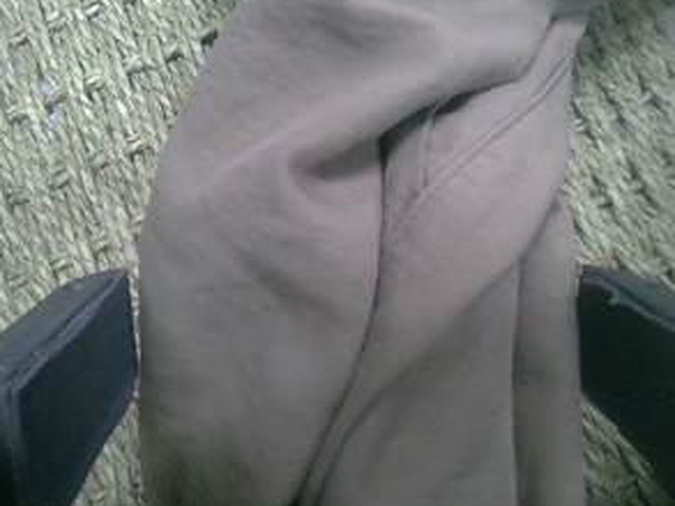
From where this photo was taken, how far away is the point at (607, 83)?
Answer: approximately 6.4 inches
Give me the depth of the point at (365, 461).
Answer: approximately 2.9 inches
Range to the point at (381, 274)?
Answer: approximately 3.1 inches
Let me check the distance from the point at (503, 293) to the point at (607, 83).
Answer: approximately 4.4 inches
